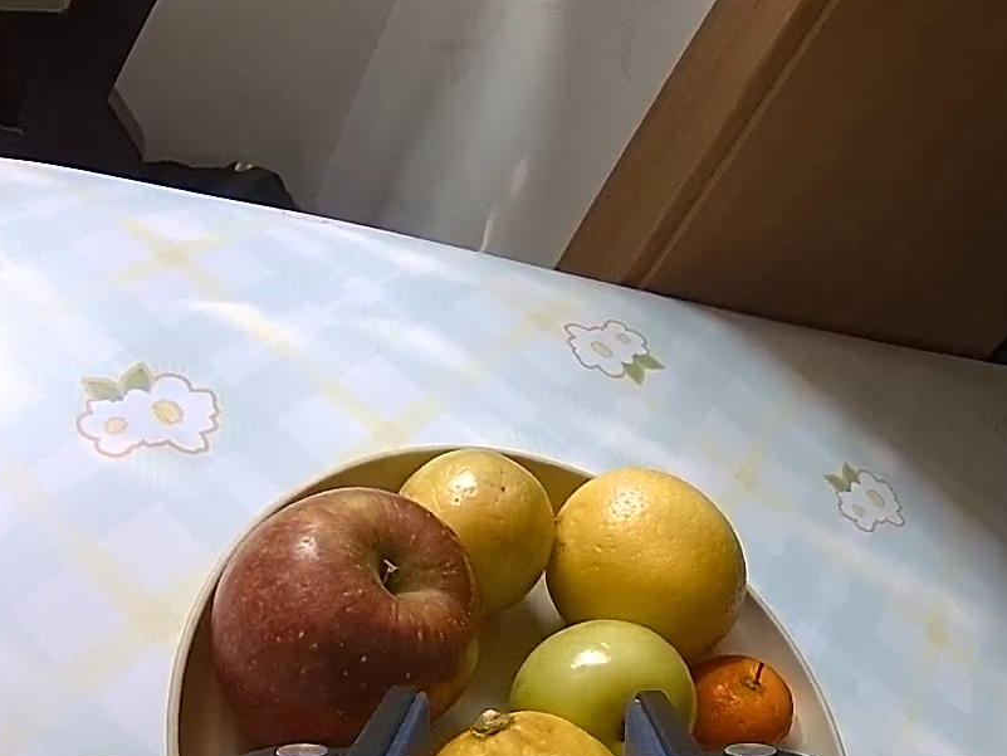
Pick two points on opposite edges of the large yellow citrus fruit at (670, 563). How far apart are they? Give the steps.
Actual size ≈ 5.6 cm
Edges: (556, 529), (744, 586)
Apparent size = √((744 - 556)² + (586 - 529)²) = 196 px
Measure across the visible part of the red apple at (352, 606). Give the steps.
Actual size ≈ 6.3 cm
Edges: (216, 675), (464, 551)
Apparent size = √((464 - 216)² + (675 - 551)²) = 277 px
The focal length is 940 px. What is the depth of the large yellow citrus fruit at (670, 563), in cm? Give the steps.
Distance = focal length · actual size / apparent size = 940 · 5.6 / 196 = 26.9 cm
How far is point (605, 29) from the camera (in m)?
0.52
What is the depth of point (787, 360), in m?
0.46
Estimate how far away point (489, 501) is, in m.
0.25
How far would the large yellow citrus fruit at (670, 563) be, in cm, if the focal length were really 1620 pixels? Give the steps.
Distance = focal length · actual size / apparent size = 1620 · 5.6 / 196 = 46.3 cm
